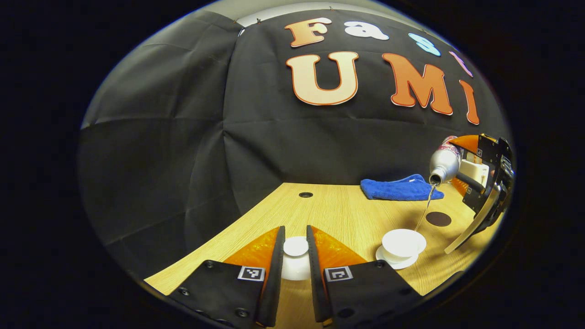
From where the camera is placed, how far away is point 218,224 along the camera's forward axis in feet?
1.849

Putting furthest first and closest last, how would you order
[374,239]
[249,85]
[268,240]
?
[249,85]
[374,239]
[268,240]

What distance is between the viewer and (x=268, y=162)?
693mm

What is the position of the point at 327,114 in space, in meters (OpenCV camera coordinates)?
(0.146, -0.256, 0.568)

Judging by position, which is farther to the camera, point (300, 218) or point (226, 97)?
point (226, 97)

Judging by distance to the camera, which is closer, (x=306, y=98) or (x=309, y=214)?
(x=309, y=214)

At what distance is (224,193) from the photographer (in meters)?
0.635

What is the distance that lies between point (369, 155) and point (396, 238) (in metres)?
0.473

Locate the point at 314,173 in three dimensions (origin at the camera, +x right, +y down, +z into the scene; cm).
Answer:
(10.0, 3.3, 67.6)

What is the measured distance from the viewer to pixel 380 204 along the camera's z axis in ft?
1.473

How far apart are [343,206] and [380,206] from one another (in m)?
0.139

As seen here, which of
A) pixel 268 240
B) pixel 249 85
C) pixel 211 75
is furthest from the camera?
pixel 249 85

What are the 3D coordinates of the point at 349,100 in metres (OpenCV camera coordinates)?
(0.237, -0.321, 0.521)

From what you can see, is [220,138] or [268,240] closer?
[268,240]

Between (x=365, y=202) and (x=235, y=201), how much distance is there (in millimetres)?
625

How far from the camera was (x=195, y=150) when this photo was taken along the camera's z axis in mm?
466

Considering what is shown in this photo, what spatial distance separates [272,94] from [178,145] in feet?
1.547

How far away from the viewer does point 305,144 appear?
0.637 metres

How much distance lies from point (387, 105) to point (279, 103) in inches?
18.82

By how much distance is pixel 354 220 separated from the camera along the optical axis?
1.217 feet

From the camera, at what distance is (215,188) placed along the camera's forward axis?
578 mm

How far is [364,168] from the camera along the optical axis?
0.605 metres

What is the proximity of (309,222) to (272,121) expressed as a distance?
19.89 inches
